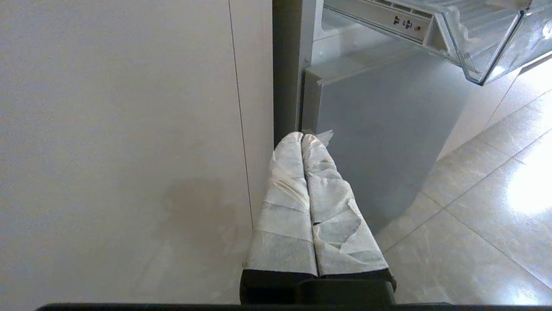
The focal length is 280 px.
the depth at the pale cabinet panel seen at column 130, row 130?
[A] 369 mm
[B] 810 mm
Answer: [A] 369 mm
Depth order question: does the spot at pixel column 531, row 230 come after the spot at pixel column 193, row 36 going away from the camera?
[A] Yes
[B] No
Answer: [A] Yes
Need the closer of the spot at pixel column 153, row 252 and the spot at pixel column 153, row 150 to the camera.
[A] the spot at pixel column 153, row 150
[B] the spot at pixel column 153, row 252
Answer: [A] the spot at pixel column 153, row 150
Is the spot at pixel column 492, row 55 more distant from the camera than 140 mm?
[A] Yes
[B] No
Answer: [A] Yes
